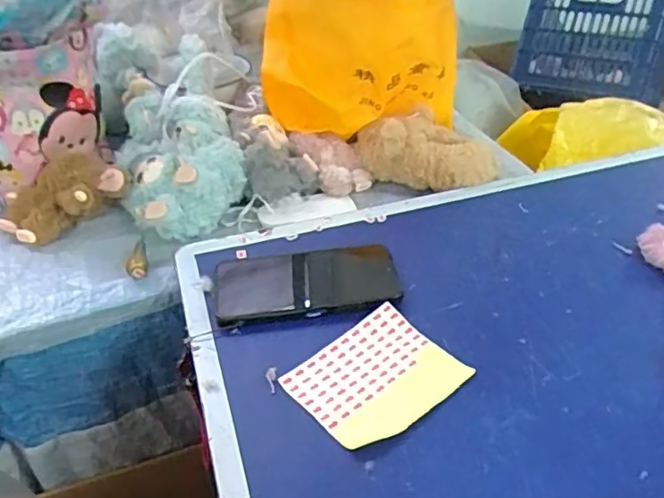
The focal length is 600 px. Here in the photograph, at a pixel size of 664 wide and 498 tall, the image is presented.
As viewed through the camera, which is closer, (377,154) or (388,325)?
(388,325)

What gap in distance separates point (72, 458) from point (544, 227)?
56.2 cm

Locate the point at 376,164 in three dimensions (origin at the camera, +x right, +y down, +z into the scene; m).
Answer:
(0.054, -0.101, 0.718)

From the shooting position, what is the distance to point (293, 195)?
0.691m

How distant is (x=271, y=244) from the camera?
1.982 feet

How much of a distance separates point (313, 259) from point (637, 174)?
39.7cm

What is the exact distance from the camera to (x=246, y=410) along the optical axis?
0.456 m

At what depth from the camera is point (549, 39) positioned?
144.4 centimetres

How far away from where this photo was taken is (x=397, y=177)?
0.704 m

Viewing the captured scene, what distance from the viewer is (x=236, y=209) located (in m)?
0.692

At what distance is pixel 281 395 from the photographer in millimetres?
464

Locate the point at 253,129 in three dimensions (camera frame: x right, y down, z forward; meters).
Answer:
(-0.093, -0.143, 0.719)

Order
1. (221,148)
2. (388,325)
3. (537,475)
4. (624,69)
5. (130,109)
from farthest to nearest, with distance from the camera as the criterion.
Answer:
1. (624,69)
2. (130,109)
3. (221,148)
4. (388,325)
5. (537,475)

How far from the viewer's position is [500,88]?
142.0cm

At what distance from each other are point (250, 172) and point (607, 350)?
406mm

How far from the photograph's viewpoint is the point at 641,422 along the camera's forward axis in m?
0.433

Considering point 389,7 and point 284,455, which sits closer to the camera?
point 284,455

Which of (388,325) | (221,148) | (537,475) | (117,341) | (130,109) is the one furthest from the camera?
(130,109)

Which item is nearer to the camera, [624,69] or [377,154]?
[377,154]

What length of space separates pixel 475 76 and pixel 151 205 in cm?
103.2

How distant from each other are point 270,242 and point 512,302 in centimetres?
24.3

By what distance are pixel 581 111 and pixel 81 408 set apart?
0.877m

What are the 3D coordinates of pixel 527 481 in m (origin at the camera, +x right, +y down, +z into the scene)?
(0.131, 0.156, 0.398)
